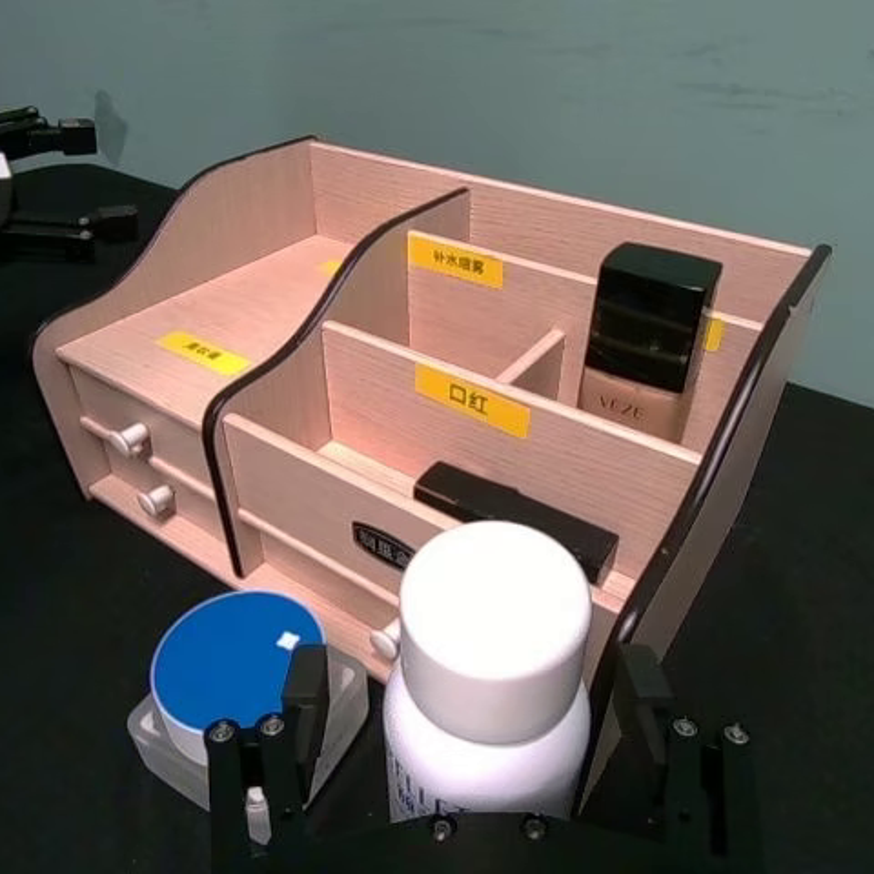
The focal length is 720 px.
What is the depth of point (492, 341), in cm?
32.3
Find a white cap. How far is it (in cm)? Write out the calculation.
Pixel: (494, 596)
Opposite edges: (496, 521), (496, 741)
Span in the image = 741 - 521 = 220 px
Physical span ≈ 4.0 cm
Depth = focal length · physical span / span in the image = 720 · 4.0 / 220 = 13.1 cm
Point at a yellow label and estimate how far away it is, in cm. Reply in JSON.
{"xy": [483, 405], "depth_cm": 26.2}
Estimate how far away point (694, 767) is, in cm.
12.8
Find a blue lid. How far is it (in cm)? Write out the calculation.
Pixel: (223, 656)
Opposite edges: (187, 725), (272, 594)
Span in the image = √((272 - 187)² + (725 - 594)²) = 156 px
Physical span ≈ 4.9 cm
Depth = focal length · physical span / span in the image = 720 · 4.9 / 156 = 22.6 cm
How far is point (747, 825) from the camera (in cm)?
11.8
